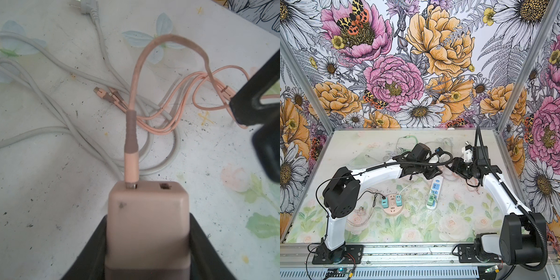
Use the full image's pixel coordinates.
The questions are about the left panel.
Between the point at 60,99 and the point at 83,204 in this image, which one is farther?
the point at 60,99

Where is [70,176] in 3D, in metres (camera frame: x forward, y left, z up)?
(0.201, 0.085, -0.042)

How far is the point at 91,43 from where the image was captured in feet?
0.867

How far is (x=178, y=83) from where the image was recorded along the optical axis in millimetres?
253

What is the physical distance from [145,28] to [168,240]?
12.41 inches

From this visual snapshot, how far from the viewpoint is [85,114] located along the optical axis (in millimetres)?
226

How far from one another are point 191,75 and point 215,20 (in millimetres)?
148

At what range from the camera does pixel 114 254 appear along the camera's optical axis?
74 millimetres

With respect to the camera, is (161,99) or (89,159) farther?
(161,99)

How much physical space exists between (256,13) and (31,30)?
0.483 meters

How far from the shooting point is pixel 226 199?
20.3cm

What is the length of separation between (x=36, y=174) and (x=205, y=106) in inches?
9.82

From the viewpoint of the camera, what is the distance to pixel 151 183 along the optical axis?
0.289 feet

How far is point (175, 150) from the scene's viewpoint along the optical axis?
0.703ft

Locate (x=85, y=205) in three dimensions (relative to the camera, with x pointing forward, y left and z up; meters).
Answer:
(0.192, 0.063, -0.072)

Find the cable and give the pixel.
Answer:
[134,89]

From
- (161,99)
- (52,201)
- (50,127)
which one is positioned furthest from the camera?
(161,99)

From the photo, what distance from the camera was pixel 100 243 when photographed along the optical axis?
75 mm
